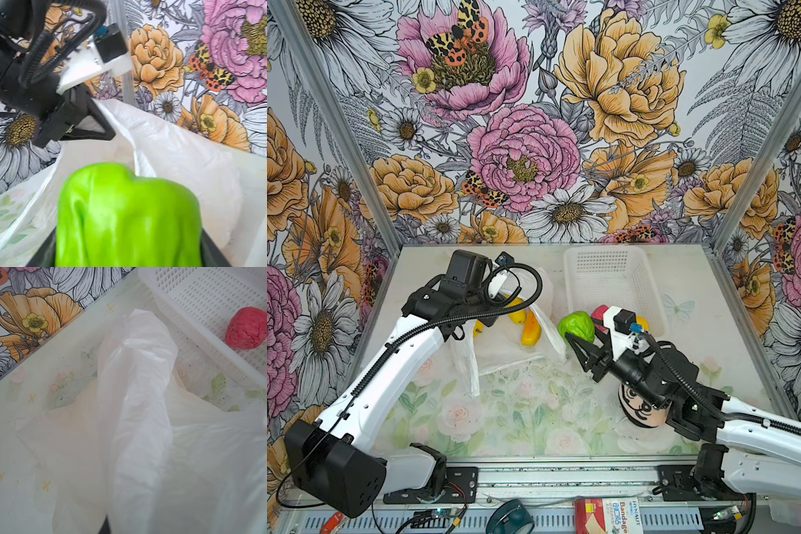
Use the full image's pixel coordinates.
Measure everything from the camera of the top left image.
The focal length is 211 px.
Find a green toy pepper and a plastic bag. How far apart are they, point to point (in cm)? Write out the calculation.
Green toy pepper: pixel (126, 229), depth ~ 6.8 cm
Plastic bag: pixel (178, 150), depth ~ 30.5 cm
Offset across the image ~ 7.5 cm
Depth offset = 30.5 - 6.8 = 23.7 cm
Total distance = sqrt(offset across the image**2 + depth offset**2) = sqrt(7.5**2 + 23.7**2) = 24.9 cm
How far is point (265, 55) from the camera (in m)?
0.53
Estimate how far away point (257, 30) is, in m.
0.52
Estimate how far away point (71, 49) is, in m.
0.23
